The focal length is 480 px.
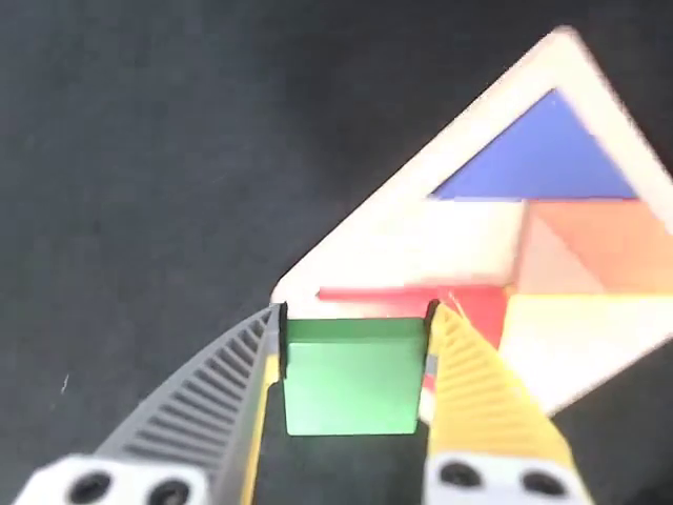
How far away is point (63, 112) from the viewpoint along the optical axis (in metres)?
0.148

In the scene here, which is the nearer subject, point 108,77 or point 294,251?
point 108,77

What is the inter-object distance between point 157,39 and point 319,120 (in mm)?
52

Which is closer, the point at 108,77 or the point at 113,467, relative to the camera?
the point at 113,467

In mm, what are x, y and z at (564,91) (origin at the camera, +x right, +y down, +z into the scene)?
(69, -45, 139)

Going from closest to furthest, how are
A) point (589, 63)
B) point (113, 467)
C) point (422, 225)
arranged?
point (113, 467), point (589, 63), point (422, 225)

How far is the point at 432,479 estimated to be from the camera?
0.234ft

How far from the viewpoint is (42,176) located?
157 millimetres

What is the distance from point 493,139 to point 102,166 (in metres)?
0.124

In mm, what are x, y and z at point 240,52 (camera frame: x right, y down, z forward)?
(-25, -56, 139)

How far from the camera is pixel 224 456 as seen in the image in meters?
0.078

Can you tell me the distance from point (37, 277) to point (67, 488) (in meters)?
0.129

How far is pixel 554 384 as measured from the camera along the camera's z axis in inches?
7.46

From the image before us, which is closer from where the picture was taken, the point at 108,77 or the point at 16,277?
the point at 108,77

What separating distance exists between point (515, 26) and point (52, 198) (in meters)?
0.154

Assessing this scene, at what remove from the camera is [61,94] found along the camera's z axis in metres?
0.146

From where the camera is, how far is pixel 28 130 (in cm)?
15.1

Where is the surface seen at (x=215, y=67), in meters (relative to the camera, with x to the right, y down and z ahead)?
(-0.033, -0.053, 0.142)

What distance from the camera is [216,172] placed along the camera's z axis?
0.156 meters

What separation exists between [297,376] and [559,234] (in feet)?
0.322

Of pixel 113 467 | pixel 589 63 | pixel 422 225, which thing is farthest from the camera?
pixel 422 225

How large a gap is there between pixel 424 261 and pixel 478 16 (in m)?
0.077

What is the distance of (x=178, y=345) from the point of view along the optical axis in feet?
0.617
